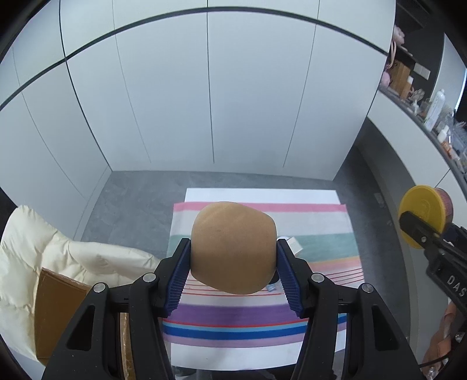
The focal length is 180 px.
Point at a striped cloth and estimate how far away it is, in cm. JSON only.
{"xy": [210, 317], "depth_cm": 36.6}
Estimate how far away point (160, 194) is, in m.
1.142
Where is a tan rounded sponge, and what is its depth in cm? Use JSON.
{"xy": [234, 238], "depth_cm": 11.0}
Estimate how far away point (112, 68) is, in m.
0.609
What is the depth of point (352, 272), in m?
0.422
